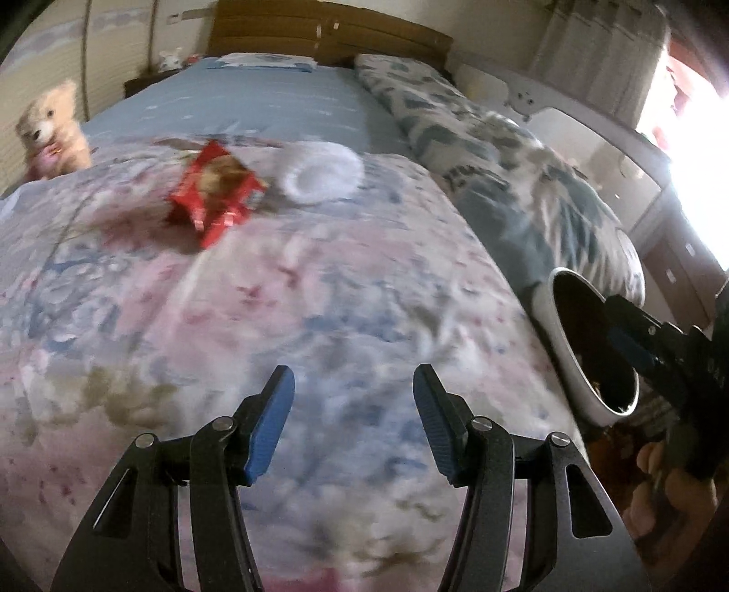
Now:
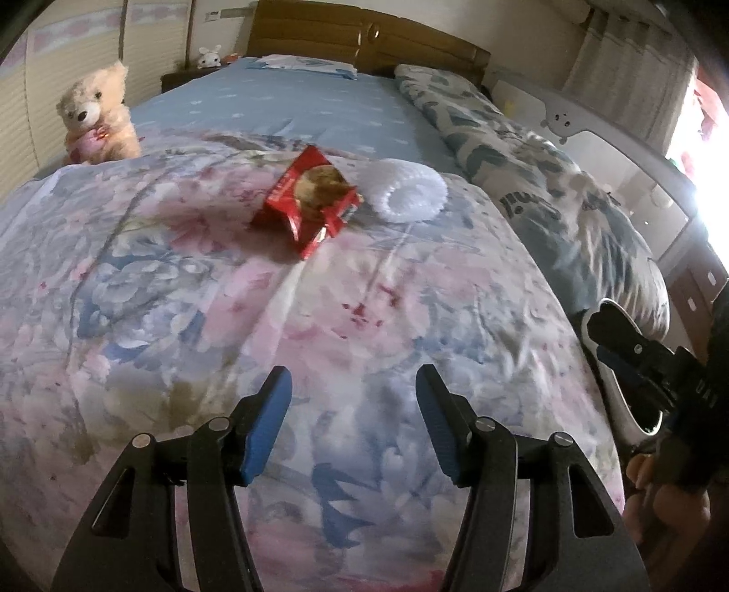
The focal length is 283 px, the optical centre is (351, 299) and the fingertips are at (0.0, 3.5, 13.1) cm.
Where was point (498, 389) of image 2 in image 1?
[409, 369]
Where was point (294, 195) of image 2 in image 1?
[197, 188]
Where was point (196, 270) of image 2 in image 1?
[117, 268]
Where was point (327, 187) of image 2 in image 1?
[228, 176]
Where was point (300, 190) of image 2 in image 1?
[204, 182]
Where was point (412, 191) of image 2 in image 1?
[321, 170]
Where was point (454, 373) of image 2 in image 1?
[351, 352]
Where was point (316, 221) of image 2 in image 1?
[221, 211]
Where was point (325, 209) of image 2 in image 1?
[227, 198]
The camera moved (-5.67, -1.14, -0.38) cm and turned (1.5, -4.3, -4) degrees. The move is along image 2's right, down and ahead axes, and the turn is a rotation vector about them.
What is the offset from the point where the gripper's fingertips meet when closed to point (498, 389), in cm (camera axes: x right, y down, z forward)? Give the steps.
Same point in image 1: (409, 369)
Lens distortion: too large to triangulate
Depth: about 17.1 cm
Right of the camera: about 10.3 cm
Down from the camera: about 6.3 cm
From the fingertips = (right, down, depth) - fingertips = (10.3, 6.3, 17.1) - (0.0, 3.5, 13.1) = (10.3, 2.8, 4.0) cm
Between the fingers? no
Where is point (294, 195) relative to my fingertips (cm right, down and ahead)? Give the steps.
Same point in image 1: (197, 188)
Lens distortion: too large to triangulate
Depth: about 20.2 cm
Right of the camera: about -4.4 cm
Down from the camera: about -8.0 cm
From the fingertips = (right, down, depth) - fingertips = (-4.4, -8.0, 20.2) - (0.0, 3.5, 13.1) = (-4.4, -11.5, 7.1) cm
Between the fingers? no
